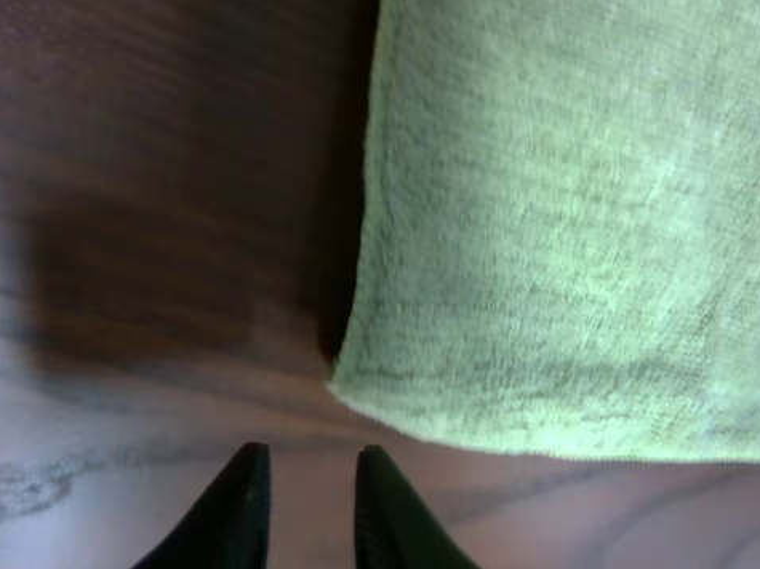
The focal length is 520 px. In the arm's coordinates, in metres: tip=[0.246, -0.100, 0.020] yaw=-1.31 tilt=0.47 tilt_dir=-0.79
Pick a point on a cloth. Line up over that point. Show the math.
Cloth: at (584, 323)
Going straight down, the gripper lands at: (254, 403)
Offset right in the image: about 0.100 m
Offset up in the image: about 0.010 m
Image right, in the arm's axes = (cos(yaw), sin(yaw)) = (cos(-1.31), sin(-1.31)) = (0.258, -0.966)
Image up, in the arm's axes = (-sin(yaw), cos(yaw)) = (0.966, 0.258)
Move = offset right * image right + offset up * image up = 0.100 * (0.258, -0.966) + 0.010 * (0.966, 0.258) = (0.035, -0.094) m
Target = tip + move = (0.246, -0.100) + (0.035, -0.094) = (0.281, -0.194) m
Distance to move = sqrt(0.035^2 + (-0.094)^2) = 0.100 m
Already lined up (within 0.02 m)? 0.100 >= 0.02, so no
